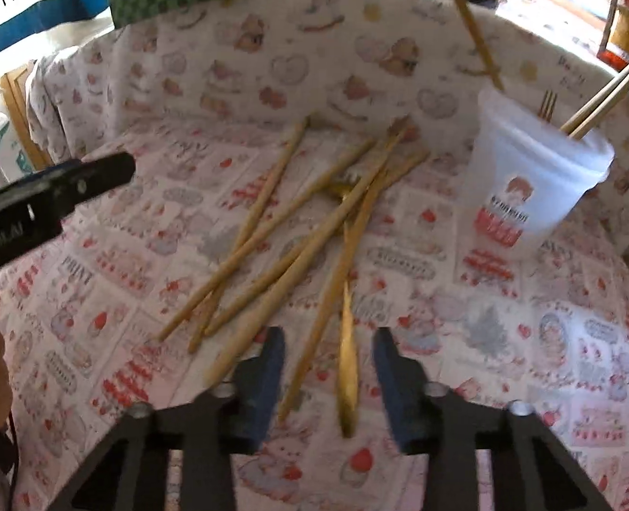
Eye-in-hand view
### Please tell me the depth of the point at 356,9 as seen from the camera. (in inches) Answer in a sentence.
The depth of the point at 356,9 is 6.5in.

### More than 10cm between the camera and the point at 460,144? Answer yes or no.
Yes

